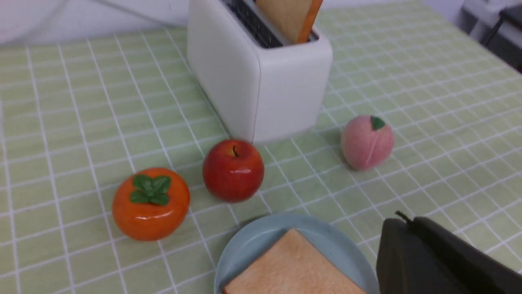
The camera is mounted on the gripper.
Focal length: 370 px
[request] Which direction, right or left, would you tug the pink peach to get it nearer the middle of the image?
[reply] left
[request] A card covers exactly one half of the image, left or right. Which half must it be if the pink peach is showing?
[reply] left
